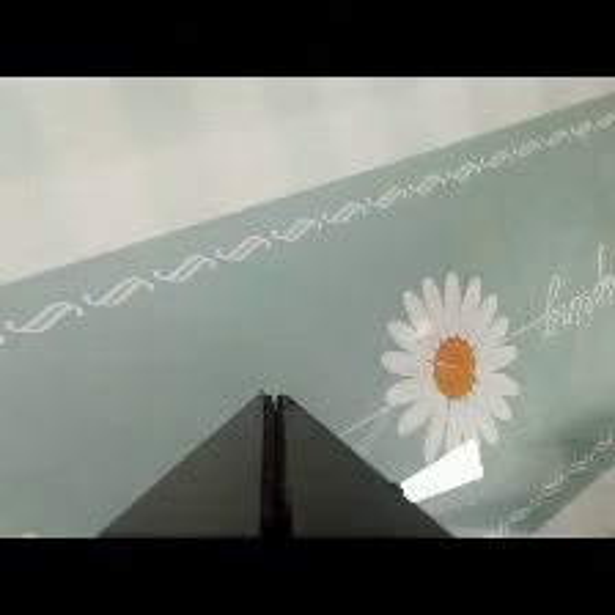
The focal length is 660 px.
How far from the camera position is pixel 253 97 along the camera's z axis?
33.8cm

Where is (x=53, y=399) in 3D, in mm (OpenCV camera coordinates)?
(-99, 35, 280)

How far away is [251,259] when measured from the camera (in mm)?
335

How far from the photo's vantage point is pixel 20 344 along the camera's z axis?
27.4 centimetres

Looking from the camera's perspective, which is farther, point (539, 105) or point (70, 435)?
point (539, 105)

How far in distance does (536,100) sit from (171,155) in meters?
0.286

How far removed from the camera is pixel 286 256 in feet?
1.138

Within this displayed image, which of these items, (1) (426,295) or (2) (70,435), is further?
(1) (426,295)

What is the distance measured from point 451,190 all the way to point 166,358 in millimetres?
217

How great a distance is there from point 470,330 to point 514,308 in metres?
0.046

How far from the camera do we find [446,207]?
1.353 feet

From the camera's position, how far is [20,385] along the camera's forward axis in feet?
0.897

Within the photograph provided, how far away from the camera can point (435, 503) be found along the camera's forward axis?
0.399m

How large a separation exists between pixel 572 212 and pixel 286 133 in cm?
24.9

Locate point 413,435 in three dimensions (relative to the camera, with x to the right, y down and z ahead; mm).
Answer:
(75, 69, 391)

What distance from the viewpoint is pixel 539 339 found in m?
0.458

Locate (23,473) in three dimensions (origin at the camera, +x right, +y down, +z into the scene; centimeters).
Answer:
(-10.9, 6.4, 27.3)

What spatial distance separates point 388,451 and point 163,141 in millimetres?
210

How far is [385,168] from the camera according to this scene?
38.6 cm

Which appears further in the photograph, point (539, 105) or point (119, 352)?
point (539, 105)

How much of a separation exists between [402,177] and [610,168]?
0.721 ft
